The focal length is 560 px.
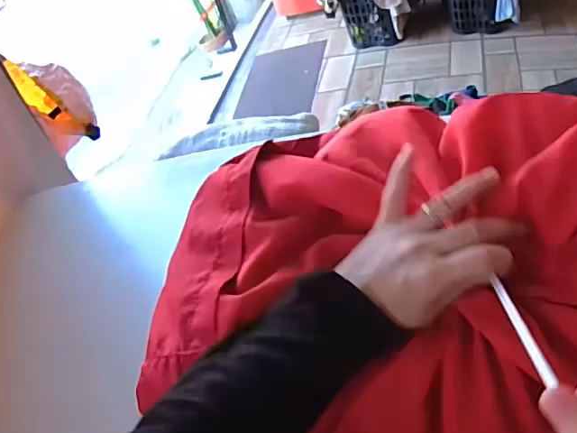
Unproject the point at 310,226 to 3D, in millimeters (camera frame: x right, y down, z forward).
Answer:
(17, 8, 427)

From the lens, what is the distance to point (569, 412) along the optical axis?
0.664ft

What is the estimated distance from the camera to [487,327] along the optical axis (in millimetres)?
338

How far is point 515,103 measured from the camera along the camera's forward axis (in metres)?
0.378

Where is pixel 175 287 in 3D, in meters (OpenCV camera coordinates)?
(-0.097, 0.055, 0.459)

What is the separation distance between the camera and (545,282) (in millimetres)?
344

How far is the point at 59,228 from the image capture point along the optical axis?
139.4cm

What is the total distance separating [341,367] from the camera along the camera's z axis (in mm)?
351

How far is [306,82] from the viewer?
2687 mm

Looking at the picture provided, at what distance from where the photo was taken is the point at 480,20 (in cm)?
246.4

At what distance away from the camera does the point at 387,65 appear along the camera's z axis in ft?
8.337
